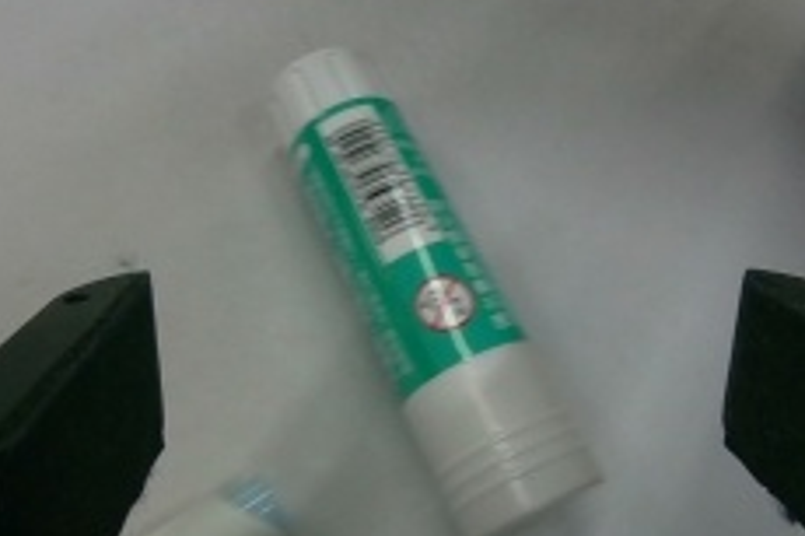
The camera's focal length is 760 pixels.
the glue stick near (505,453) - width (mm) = 23
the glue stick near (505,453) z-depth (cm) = 11.9
